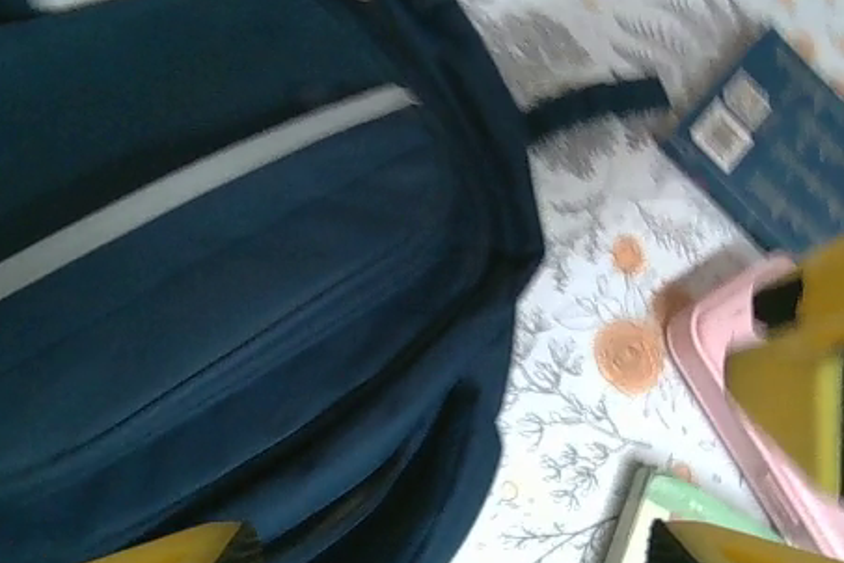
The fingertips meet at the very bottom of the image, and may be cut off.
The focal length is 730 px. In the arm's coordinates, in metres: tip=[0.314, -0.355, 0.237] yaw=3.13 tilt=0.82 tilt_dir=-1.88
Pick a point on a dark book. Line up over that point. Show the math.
Dark book: at (772, 144)
Going straight down, the gripper lands at: (310, 543)
Offset right in the image ≈ 0.274 m
Offset up in the image ≈ 0.223 m
Image right, in the arm's axes = (cos(yaw), sin(yaw)) = (cos(3.13), sin(3.13)) = (-1.000, 0.012)
Image up, in the arm's axes = (-sin(yaw), cos(yaw)) = (-0.012, -1.000)
Move = offset right × image right + offset up × image up = 0.274 × (-1.000, 0.012) + 0.223 × (-0.012, -1.000) = (-0.277, -0.220) m
Target = tip + move = (0.314, -0.355) + (-0.277, -0.220) = (0.037, -0.575) m
Length of the move = √((-0.277)² + (-0.220)²) = 0.354 m
Lined up to begin with (within 0.02 m)? 0.354 ≥ 0.02, so no
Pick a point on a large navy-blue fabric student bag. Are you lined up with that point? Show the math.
Large navy-blue fabric student bag: at (192, 237)
Going straight down, the gripper lands at: (310, 543)
Offset right in the image ≈ -0.044 m
Offset up in the image ≈ 0.097 m
Image right, in the arm's axes = (cos(yaw), sin(yaw)) = (cos(3.13), sin(3.13)) = (-1.000, 0.012)
Image up, in the arm's axes = (-sin(yaw), cos(yaw)) = (-0.012, -1.000)
Move = offset right × image right + offset up × image up = -0.044 × (-1.000, 0.012) + 0.097 × (-0.012, -1.000) = (0.043, -0.098) m
Target = tip + move = (0.314, -0.355) + (0.043, -0.098) = (0.357, -0.453) m
Length of the move = √(0.043² + (-0.098)²) = 0.107 m
Lined up (within 0.02 m)? 0.107 ≥ 0.02, so no
